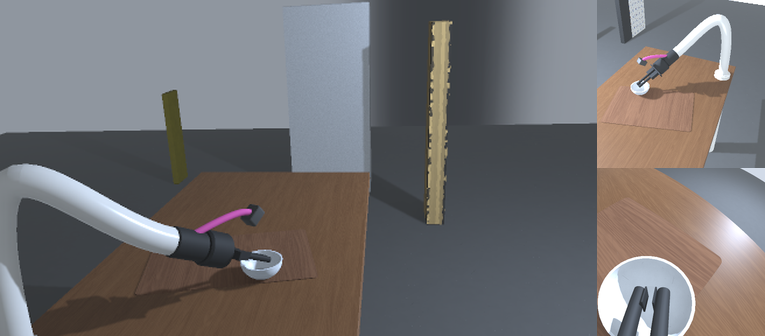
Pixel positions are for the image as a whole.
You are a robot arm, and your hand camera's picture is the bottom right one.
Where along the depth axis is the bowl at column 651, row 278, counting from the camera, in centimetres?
About 14.2 centimetres.
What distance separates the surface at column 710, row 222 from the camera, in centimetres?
About 23.2 centimetres.
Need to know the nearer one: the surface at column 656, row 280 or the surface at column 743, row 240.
The surface at column 656, row 280.
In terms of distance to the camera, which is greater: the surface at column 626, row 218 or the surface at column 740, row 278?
The surface at column 626, row 218.
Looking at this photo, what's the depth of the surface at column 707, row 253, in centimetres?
About 18.6 centimetres.
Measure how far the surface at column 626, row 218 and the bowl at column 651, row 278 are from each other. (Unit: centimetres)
About 13.7 centimetres.
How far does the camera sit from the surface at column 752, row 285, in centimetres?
About 16.2 centimetres.
